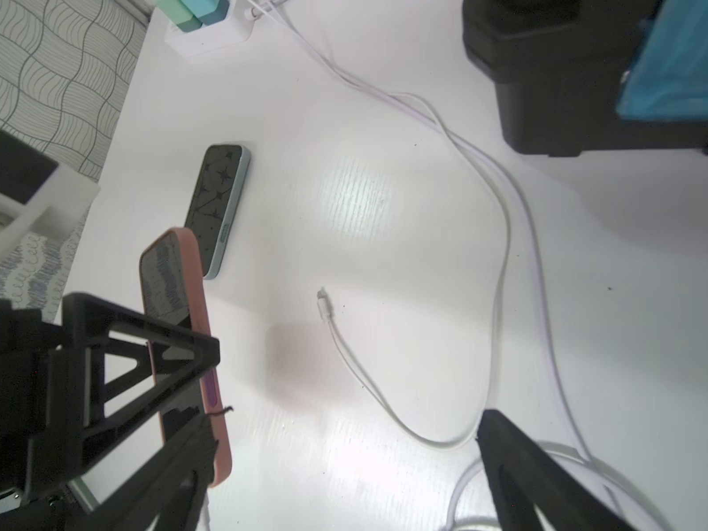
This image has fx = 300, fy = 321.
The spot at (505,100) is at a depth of 16.2 cm.
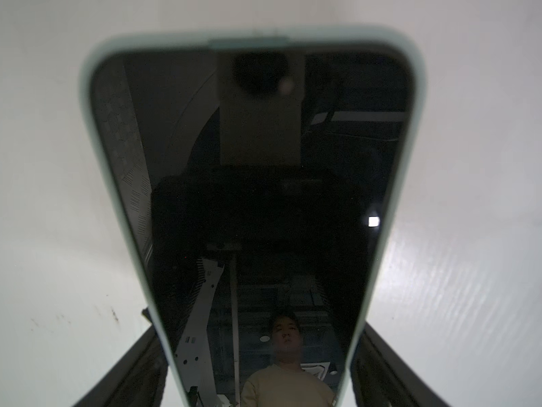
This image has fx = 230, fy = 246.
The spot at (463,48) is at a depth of 6.2 cm.
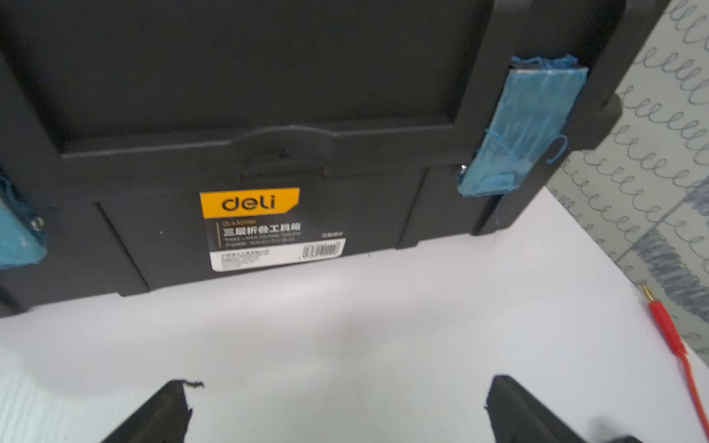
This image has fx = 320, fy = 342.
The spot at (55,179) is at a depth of 11.6 cm.
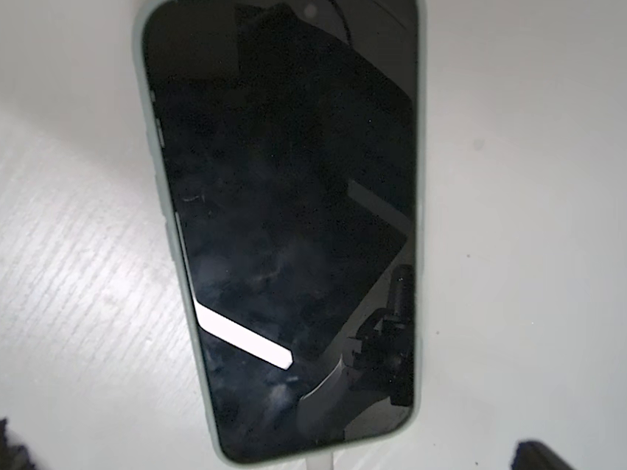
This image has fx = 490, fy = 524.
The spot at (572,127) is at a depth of 14.8 cm.
